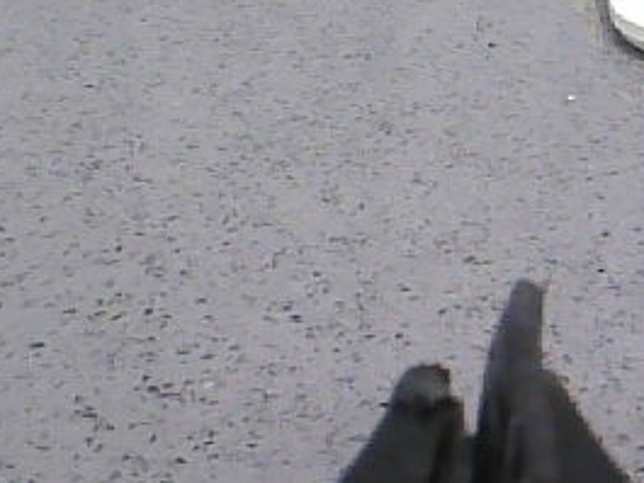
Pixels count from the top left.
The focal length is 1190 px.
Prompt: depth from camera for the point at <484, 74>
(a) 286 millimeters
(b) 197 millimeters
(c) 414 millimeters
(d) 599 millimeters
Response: (c)

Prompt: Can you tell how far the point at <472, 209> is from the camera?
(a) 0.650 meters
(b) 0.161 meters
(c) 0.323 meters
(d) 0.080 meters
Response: (c)

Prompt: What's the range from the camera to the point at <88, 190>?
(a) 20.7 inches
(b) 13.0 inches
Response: (b)

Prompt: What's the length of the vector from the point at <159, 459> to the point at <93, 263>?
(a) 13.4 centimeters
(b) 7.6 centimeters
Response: (b)

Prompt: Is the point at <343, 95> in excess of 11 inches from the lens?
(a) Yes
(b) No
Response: (a)

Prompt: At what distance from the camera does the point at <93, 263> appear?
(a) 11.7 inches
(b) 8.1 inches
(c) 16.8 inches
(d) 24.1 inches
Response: (a)

